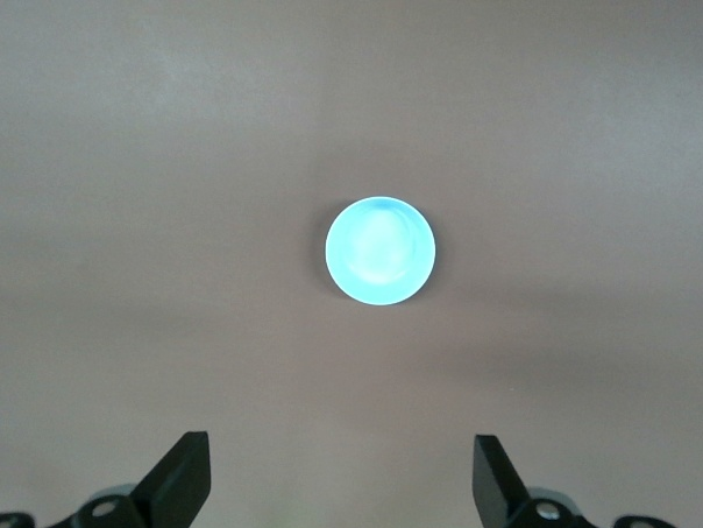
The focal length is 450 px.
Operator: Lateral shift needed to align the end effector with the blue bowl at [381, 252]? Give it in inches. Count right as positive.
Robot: 0.8
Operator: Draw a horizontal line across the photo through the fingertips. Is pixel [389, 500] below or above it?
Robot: below
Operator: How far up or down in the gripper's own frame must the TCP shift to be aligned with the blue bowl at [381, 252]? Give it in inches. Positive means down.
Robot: -2.0
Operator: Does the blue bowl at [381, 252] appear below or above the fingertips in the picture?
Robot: above
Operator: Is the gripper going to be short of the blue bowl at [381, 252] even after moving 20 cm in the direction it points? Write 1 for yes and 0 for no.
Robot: 1
